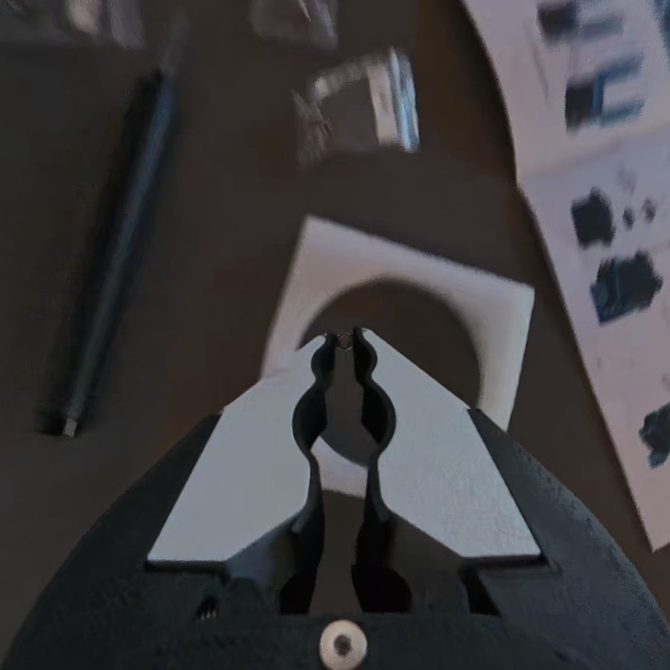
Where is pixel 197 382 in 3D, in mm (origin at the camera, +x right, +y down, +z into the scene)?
(-62, 23, 183)

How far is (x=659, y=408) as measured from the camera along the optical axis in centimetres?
21.1

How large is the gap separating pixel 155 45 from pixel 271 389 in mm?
187

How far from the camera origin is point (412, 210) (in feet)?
0.679

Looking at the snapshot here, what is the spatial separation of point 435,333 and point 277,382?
116 millimetres

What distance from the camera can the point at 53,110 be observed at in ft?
0.627

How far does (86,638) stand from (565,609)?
67 mm

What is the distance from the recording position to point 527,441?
199 mm

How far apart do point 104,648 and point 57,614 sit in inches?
0.39

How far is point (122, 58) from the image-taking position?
198 millimetres

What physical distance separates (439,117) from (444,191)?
0.039 meters

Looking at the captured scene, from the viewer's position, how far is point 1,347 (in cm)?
17.5

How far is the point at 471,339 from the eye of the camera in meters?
0.202

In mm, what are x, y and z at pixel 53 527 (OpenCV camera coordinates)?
(-119, 83, 167)

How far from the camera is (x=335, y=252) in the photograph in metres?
0.186

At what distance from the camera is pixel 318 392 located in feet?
0.350

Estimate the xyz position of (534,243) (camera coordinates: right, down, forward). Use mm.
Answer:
(108, -47, 214)
